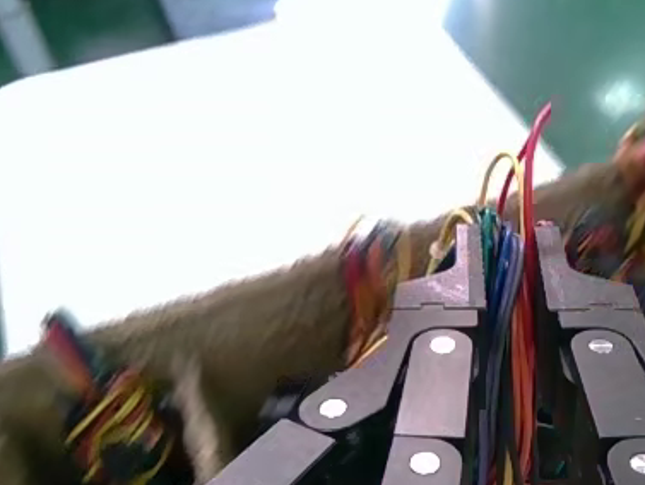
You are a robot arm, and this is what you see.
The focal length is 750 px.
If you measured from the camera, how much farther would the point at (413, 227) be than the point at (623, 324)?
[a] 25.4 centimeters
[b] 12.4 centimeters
[a]
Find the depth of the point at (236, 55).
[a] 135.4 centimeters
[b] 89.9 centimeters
[b]
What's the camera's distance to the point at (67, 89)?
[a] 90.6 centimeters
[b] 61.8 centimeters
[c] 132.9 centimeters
[a]
